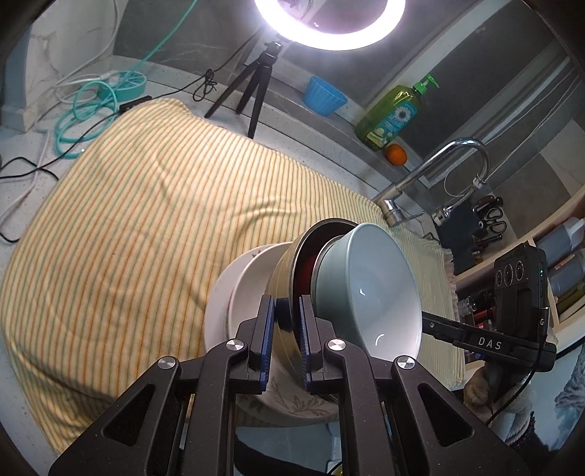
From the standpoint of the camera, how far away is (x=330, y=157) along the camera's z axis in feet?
1.830

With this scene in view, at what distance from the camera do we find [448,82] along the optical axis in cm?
42.4

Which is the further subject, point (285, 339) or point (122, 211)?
point (122, 211)

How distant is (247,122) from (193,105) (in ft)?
0.439

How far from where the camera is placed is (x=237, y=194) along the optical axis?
29.0 cm

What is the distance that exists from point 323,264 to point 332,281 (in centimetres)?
1.6

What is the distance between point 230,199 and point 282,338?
208 mm

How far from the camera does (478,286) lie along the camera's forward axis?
1.739 ft

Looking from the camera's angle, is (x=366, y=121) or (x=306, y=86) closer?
(x=306, y=86)

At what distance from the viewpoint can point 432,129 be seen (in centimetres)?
59.9

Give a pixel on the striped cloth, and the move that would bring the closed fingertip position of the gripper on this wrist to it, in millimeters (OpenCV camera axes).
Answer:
(146, 204), offset (-163, -78, 87)

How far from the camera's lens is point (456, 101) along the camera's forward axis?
474 millimetres

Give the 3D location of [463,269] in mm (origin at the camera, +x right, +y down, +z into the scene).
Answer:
(565, 86, 564)

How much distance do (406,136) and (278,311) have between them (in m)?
0.789

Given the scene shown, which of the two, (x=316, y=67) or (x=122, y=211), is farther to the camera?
(x=316, y=67)

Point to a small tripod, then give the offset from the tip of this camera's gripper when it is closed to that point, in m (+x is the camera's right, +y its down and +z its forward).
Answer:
[252,87], offset (-0.073, -0.352, 0.246)

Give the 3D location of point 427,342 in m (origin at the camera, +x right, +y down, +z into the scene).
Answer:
(0.299, 0.213, 0.383)

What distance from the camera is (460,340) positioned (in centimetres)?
12.1

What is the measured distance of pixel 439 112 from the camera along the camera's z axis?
0.532 meters
